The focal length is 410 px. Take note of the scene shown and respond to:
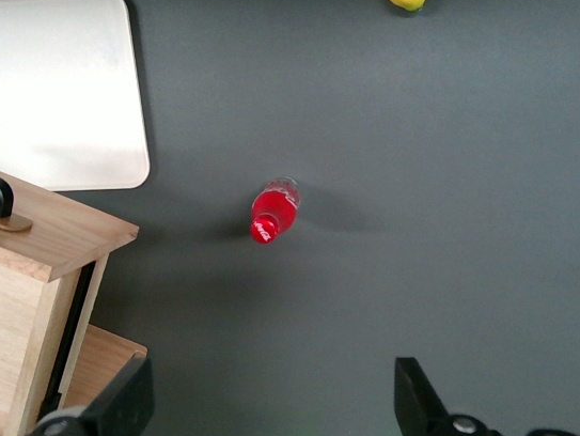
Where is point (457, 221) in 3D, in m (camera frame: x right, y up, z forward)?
(0.242, -0.005, 0.588)

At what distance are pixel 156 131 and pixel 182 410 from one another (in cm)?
47.4

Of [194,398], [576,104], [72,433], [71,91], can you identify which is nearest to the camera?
[72,433]

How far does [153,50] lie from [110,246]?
303 millimetres

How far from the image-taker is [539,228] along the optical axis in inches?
22.87

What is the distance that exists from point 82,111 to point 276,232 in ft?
1.21

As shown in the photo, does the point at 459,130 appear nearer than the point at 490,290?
Yes

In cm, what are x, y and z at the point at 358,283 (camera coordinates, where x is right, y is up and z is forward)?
(10.4, -10.0, 62.4)

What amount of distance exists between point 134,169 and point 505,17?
1.782 feet

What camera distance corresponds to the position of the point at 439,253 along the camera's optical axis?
603mm

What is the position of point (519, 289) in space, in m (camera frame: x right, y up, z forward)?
(0.344, -0.106, 0.606)

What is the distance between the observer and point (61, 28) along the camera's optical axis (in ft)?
1.85

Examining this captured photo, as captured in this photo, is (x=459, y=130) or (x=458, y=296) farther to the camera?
(x=458, y=296)

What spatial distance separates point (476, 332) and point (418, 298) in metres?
0.11

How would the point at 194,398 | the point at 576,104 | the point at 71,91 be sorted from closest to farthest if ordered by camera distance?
the point at 576,104 < the point at 71,91 < the point at 194,398

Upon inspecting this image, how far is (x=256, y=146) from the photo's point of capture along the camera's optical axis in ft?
1.92

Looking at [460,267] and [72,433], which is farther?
[460,267]

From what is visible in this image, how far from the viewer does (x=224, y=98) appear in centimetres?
57.3

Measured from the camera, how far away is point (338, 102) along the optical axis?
56.2cm

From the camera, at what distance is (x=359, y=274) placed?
24.43 inches

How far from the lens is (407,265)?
2.004 feet

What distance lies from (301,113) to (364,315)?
0.32m

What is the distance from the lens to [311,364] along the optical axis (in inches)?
26.24
